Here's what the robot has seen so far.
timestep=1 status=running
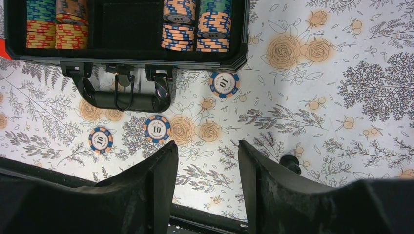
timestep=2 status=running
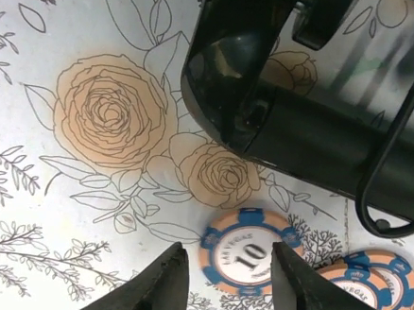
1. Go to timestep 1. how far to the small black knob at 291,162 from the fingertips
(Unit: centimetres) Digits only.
15.5
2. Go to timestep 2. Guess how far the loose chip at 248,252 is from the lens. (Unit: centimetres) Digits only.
15.6
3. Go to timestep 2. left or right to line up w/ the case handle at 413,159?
right
